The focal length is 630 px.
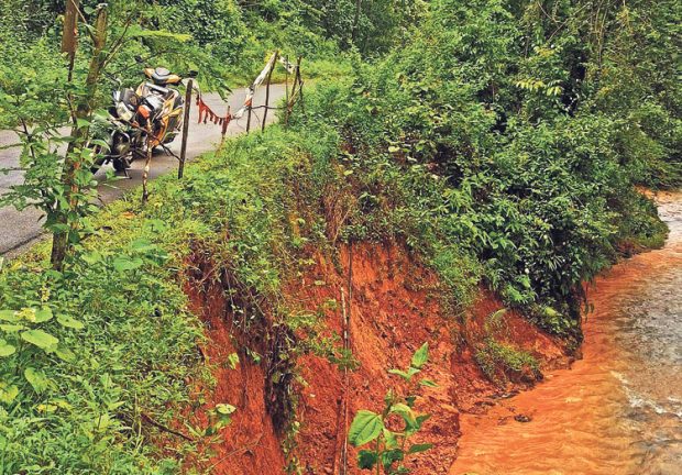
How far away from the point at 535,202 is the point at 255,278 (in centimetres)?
732

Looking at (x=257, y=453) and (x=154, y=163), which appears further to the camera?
(x=154, y=163)

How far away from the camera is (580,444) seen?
8.04 m

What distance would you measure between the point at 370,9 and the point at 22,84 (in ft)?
96.6

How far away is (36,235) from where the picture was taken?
21.2 ft

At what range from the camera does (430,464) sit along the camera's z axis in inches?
299

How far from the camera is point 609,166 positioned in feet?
40.1

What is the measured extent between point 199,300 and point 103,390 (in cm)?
172

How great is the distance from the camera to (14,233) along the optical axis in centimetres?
651

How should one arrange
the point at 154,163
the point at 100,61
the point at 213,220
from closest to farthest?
the point at 100,61 → the point at 213,220 → the point at 154,163

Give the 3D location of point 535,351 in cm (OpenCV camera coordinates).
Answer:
(325, 190, 1061)

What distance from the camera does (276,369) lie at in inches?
232

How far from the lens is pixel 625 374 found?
32.6ft

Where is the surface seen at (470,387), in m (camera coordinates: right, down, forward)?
(1.92, 2.23, 9.44)

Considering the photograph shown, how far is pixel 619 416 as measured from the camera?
8.68 m

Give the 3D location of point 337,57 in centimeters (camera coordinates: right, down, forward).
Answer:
(-16, -770, 2716)

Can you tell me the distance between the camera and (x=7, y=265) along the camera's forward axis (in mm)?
5309

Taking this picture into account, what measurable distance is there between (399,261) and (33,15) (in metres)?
13.9

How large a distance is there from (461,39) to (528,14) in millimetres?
1792

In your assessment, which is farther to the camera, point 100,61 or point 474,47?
point 474,47

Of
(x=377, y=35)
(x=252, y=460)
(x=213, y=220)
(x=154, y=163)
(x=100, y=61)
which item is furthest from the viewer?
(x=377, y=35)

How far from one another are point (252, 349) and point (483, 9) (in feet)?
36.7

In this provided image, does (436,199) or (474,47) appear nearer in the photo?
(436,199)
